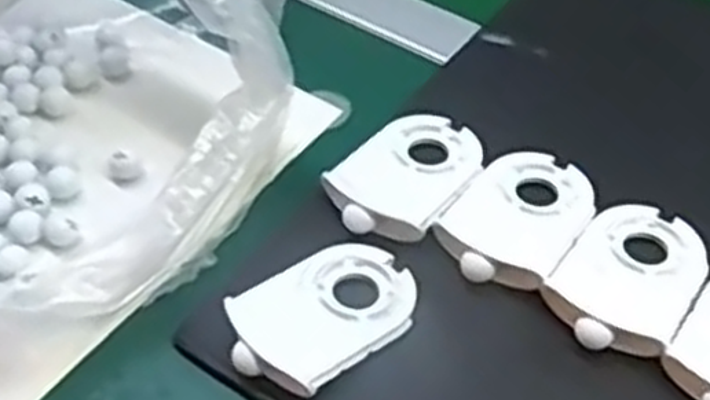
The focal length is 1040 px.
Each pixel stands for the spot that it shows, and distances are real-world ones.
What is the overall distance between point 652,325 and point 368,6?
1.024ft

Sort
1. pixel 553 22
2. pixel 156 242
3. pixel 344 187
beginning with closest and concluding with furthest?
pixel 156 242, pixel 344 187, pixel 553 22

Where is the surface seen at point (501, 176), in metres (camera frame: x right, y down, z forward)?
(0.073, -0.012, 0.515)

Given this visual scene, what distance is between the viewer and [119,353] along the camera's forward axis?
0.471 m

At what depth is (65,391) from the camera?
45.5cm

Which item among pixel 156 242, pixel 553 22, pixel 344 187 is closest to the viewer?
pixel 156 242

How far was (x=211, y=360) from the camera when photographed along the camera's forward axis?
45.3cm

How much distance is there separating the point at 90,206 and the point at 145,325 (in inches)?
3.28

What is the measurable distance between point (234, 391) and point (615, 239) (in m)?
0.189

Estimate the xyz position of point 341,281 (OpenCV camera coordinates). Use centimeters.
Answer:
(-0.6, 3.7, 47.6)

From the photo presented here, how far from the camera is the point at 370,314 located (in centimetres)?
46.4

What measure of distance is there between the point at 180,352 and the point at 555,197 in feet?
0.635

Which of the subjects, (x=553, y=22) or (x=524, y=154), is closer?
(x=524, y=154)

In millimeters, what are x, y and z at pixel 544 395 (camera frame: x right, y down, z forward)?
(83, 85, 456)

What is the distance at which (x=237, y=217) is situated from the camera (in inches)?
20.03

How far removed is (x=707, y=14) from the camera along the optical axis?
1.947ft

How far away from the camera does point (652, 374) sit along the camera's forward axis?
1.465 ft

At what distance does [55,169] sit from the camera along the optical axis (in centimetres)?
52.2

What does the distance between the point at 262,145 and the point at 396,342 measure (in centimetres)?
11.1

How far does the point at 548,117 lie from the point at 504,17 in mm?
66

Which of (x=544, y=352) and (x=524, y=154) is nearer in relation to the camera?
(x=544, y=352)

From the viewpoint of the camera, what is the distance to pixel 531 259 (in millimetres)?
475

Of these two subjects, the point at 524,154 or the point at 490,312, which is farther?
the point at 524,154
